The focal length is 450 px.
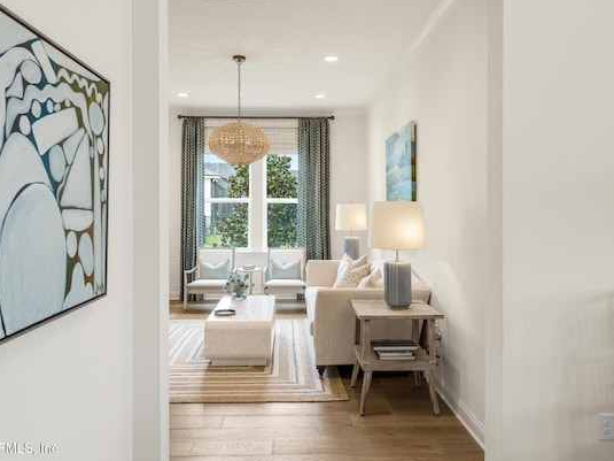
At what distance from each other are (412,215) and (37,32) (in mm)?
2549

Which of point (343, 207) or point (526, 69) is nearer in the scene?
point (526, 69)

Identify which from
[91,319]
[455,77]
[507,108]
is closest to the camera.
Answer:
[91,319]

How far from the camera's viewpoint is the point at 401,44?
398 cm

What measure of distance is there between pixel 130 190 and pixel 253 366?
8.13 ft

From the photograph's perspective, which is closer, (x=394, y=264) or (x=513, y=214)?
(x=513, y=214)

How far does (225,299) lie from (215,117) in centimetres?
316

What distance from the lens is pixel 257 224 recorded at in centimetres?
682

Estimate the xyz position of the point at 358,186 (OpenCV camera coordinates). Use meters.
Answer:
(0.79, -0.67, 6.85)

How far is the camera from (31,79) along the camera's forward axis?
1074 mm

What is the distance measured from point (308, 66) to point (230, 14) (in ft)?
4.48

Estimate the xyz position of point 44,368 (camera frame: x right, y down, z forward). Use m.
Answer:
(-0.71, 0.37, 1.19)

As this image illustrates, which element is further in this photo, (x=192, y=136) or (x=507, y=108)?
(x=192, y=136)

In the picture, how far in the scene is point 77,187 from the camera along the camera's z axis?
1307 millimetres

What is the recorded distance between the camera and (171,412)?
2.98 metres

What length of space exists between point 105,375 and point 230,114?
18.4 feet

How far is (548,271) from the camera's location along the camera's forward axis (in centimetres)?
185

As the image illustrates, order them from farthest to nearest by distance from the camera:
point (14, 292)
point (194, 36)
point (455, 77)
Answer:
point (194, 36) → point (455, 77) → point (14, 292)

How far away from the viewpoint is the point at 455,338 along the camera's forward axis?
3.11 meters

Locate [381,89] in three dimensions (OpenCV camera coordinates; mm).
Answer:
(903, -1711, 5394)

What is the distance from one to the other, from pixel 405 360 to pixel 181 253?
14.7 feet

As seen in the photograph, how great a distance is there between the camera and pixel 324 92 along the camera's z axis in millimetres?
5630

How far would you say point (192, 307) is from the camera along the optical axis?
6285mm
